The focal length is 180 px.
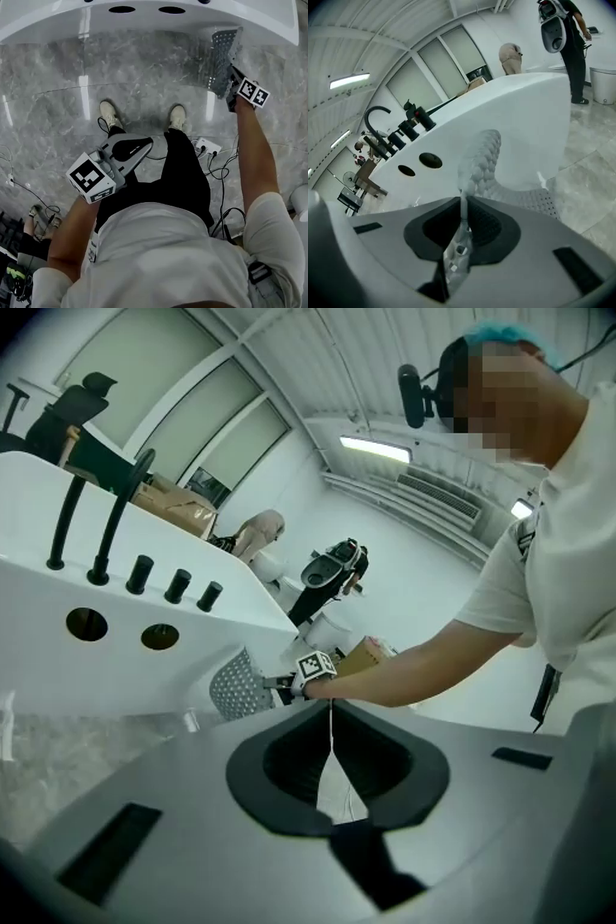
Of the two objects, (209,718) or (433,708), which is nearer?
(209,718)

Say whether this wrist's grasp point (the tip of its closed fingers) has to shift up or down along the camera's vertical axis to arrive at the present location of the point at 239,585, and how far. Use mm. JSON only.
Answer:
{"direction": "up", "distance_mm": 203}

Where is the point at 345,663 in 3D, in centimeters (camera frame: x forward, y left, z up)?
(202.9, -43.0, -55.3)

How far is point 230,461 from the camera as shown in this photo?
2456 mm

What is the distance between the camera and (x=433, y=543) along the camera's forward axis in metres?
2.450

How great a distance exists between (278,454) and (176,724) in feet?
13.241

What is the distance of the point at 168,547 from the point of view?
25.46 inches

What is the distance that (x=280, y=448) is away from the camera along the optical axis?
265.3 centimetres

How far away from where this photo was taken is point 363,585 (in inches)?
116.63

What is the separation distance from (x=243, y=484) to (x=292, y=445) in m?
1.219

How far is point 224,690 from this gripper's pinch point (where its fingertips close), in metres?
0.525

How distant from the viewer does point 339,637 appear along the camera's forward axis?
2538mm

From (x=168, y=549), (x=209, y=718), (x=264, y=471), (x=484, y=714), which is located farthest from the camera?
(x=264, y=471)

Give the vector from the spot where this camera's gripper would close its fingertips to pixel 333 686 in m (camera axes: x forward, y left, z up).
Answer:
(0.317, -0.037, -0.122)

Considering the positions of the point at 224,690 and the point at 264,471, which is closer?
the point at 224,690

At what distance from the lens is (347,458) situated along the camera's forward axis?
8.935 ft

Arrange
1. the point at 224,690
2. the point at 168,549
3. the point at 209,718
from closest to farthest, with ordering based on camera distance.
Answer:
the point at 224,690 → the point at 168,549 → the point at 209,718

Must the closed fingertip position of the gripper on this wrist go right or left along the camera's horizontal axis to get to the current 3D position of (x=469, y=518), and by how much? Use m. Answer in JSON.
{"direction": "right", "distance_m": 1.965}

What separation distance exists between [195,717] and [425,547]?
134.82 inches

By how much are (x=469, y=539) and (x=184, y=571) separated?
2.928 metres

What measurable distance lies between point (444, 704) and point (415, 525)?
9.500 ft

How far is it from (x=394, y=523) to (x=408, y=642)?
2112mm

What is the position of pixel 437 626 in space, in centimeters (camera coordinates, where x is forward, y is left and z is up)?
(229.3, -190.3, -16.0)

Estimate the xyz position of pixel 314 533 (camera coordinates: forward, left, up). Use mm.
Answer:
(3668, -116, 1757)

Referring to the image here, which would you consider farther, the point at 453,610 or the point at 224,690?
the point at 453,610

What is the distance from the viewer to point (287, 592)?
283.1cm

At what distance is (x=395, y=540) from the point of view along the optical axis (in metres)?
2.796
